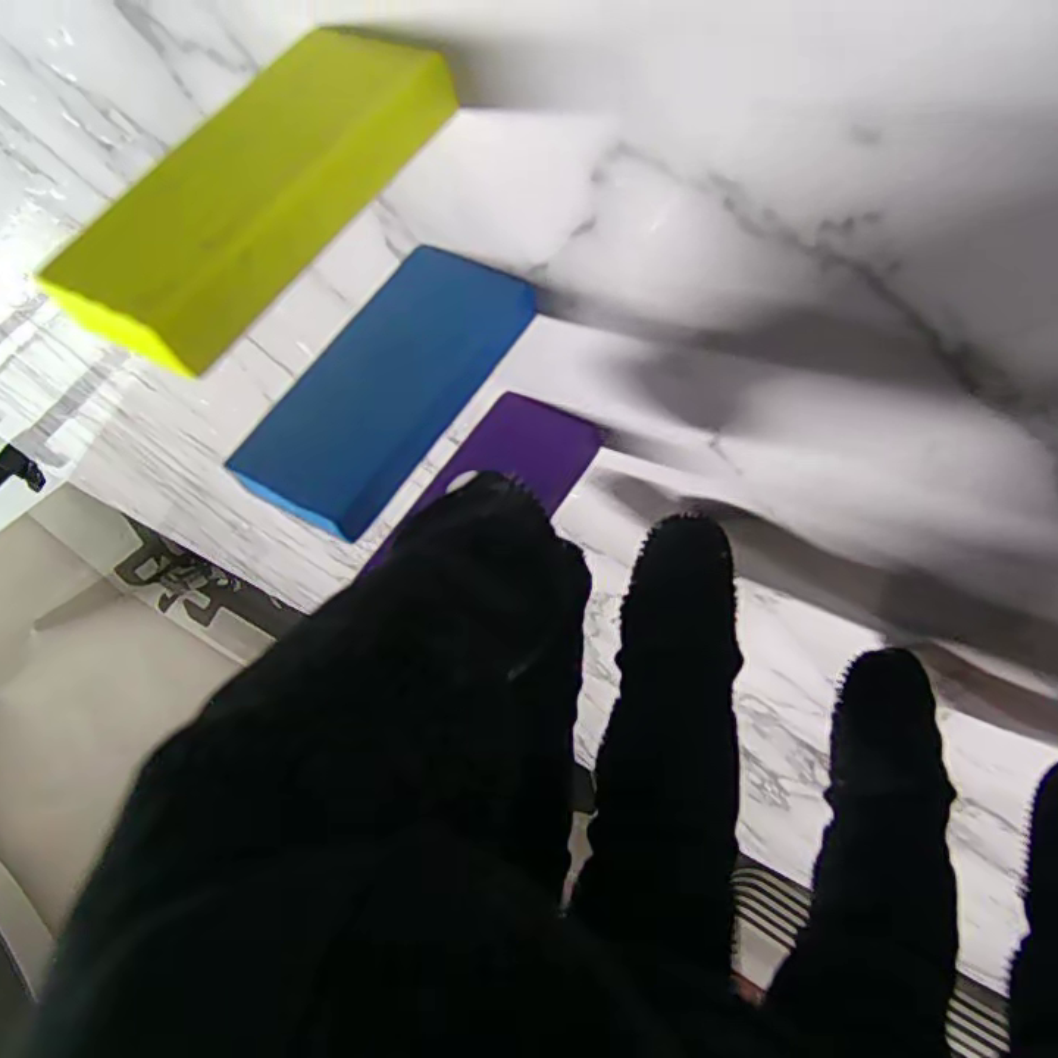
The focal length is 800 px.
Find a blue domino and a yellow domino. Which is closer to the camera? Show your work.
Blue domino: at (334, 450), depth ≈ 10.7 cm
Yellow domino: at (169, 274), depth ≈ 7.8 cm
Depths: 7.8 < 10.7
Answer: yellow domino
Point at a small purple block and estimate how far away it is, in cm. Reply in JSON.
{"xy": [529, 443], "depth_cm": 13.2}
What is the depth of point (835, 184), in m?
0.074
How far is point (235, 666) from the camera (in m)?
0.757
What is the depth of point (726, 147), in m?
0.077
